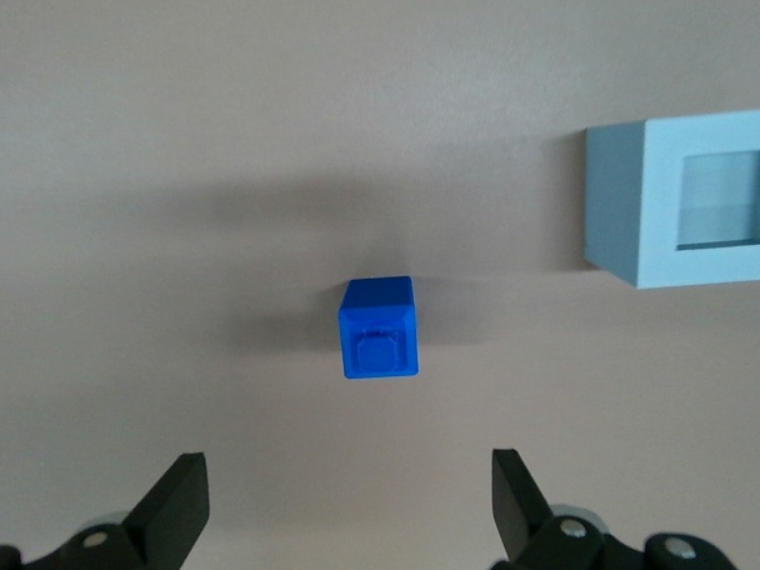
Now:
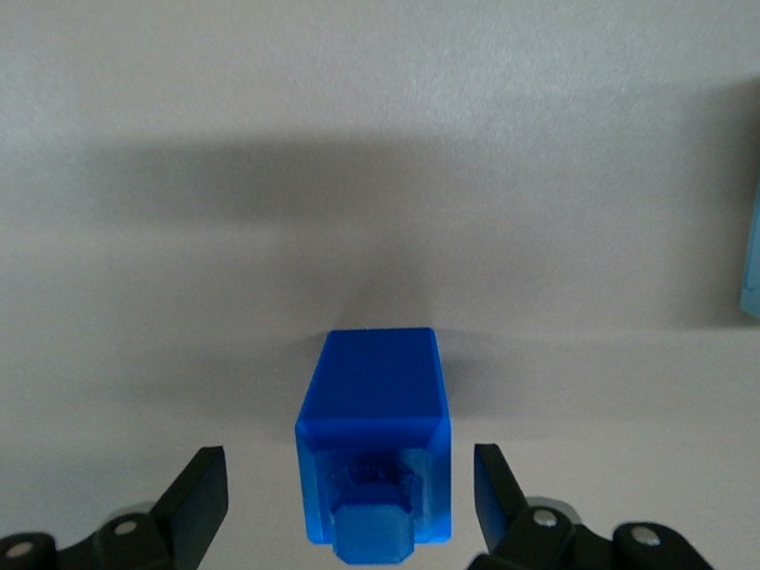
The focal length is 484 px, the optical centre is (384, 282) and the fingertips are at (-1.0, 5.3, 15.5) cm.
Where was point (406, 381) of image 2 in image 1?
[394, 295]
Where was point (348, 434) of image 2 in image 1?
[364, 314]
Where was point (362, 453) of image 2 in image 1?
[371, 323]
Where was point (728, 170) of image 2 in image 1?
[568, 181]
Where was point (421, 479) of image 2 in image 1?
[401, 336]
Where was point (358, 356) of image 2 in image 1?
[367, 289]
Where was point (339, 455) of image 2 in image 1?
[360, 325]
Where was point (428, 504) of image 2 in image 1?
[404, 353]
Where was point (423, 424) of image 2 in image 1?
[400, 308]
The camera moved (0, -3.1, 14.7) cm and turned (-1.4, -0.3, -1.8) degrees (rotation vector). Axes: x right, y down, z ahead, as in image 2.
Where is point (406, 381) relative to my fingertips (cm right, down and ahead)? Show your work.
In image 1: (394, 295)
Lens distortion: small
Without the rotation = (394, 295) rotated by (1.4, 0.3, 1.8) degrees = (396, 284)
Parallax in y = 284 - 381 = -97 px
Pixels from centre = 284 - 282 = 2 px
Depth = (focal length * move down - pixels from centre * move ahead) / parallax = (484 * (-3.1) - 2 * 14.7) / (-97) = (-1500.4 - 29.4) / (-97) = -1529.8 / (-97) = 15.8 cm
Right of the camera = (x - centre x) * depth / focal length = (406 - 384) * 15.8 / 484 = 0.7 cm
Down from the camera = (y - centre y) * depth / focal length = (381 - 282) * 15.8 / 484 = 3.2 cm
From the fingertips = (right, down, depth) - fingertips = (0.7, 3.2, 15.8) - (-1.0, 5.3, 15.5) = (1.7, -2.1, 0.3) cm
Between the fingers? no
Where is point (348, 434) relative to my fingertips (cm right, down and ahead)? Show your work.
In image 1: (364, 314)
Lens distortion: small
Without the rotation = (364, 314) rotated by (1.4, 0.3, 1.8) degrees = (366, 302)
Parallax in y = 302 - 434 = -132 px
Pixels from centre = 302 - 282 = 20 px
Depth = (focal length * move down - pixels from centre * move ahead) / parallax = (484 * (-3.1) - 20 * 14.7) / (-132) = (-1500.4 - 294) / (-132) = -1794.4 / (-132) = 13.6 cm
Right of the camera = (x - centre x) * depth / focal length = (348 - 384) * 13.6 / 484 = -1.0 cm
Down from the camera = (y - centre y) * depth / focal length = (434 - 282) * 13.6 / 484 = 4.3 cm
From the fingertips = (right, down, depth) - fingertips = (-1.0, 4.3, 13.6) - (-1.0, 5.3, 15.5) = (0.0, -1.0, -1.9) cm
Between the fingers? maybe
